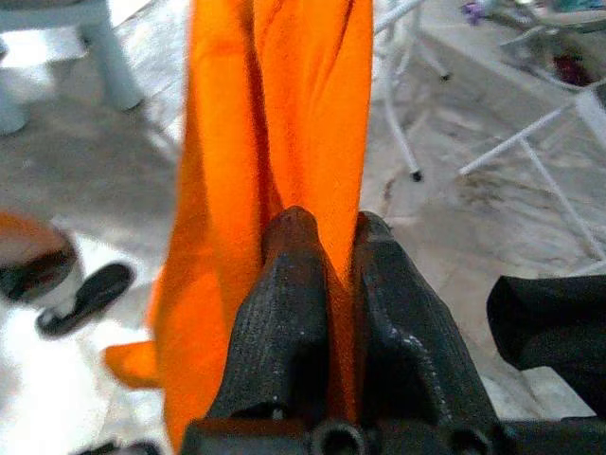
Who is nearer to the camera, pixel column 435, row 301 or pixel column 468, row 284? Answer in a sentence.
Pixel column 435, row 301 is closer.
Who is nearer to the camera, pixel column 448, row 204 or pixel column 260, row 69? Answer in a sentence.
Pixel column 260, row 69 is closer.
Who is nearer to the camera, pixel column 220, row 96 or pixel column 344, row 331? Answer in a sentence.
Pixel column 344, row 331 is closer.
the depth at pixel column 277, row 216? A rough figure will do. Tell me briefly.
Close to 9 centimetres.
